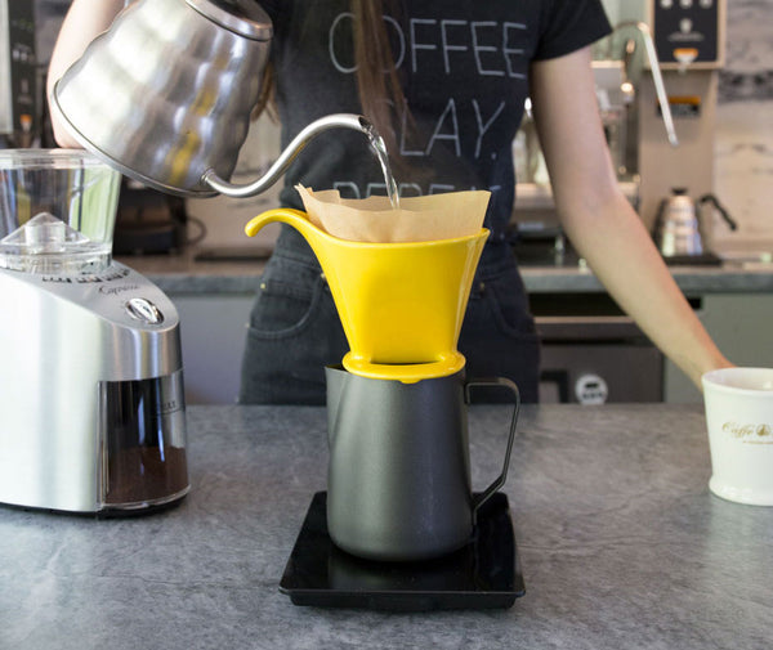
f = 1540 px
1. Find the depth of the silver kettle in background seen at column 684, row 224. Roughly is fine.
277 cm or so.
2. The black metal pitcher: how wide? Roughly is fine.
It's about 12 cm across.
3. Edge to edge, how wide is the yellow pour-over dripper? Roughly is fine.
It measures about 16 cm.
